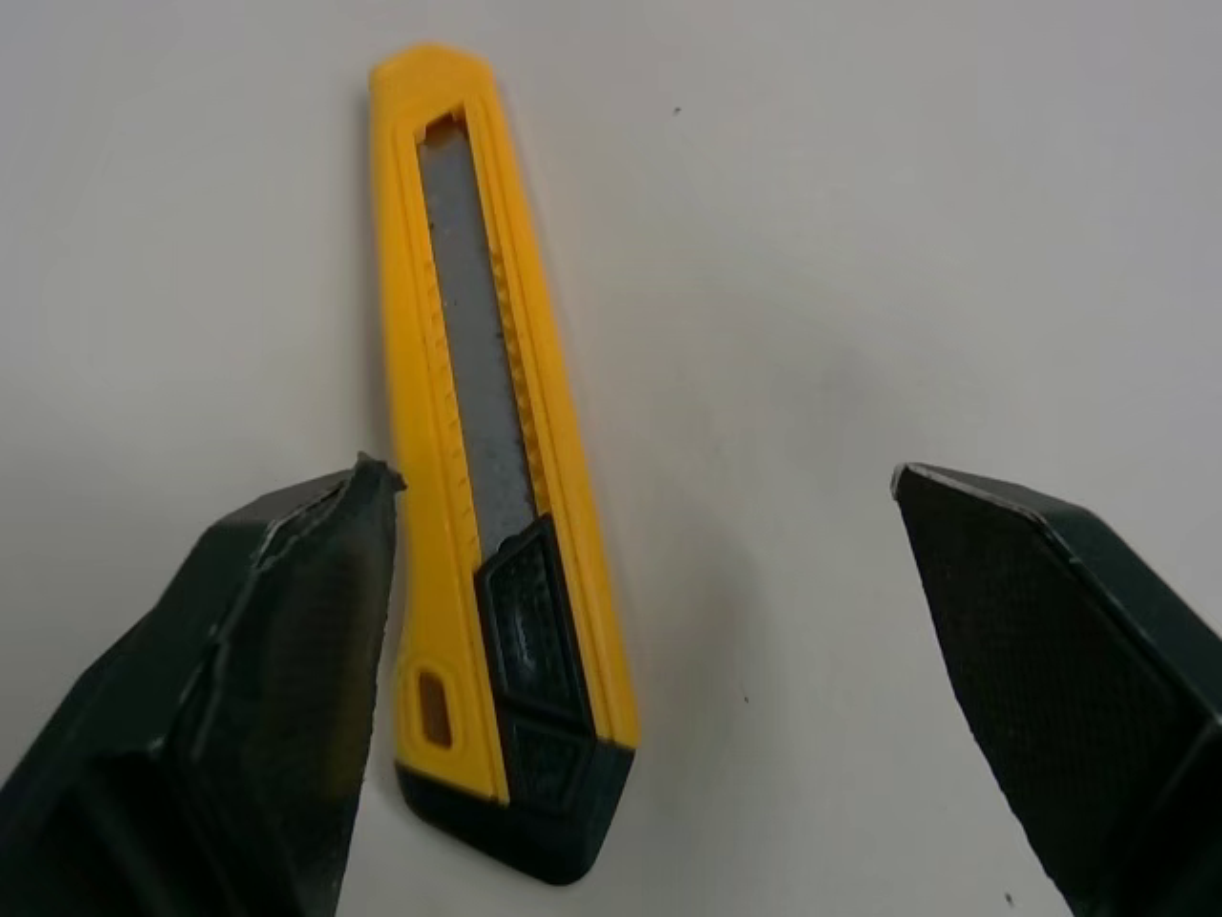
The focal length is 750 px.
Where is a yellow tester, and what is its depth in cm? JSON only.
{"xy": [516, 717], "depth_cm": 10.6}
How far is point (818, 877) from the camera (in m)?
0.101
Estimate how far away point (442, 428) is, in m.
0.121
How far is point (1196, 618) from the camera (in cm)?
6.0
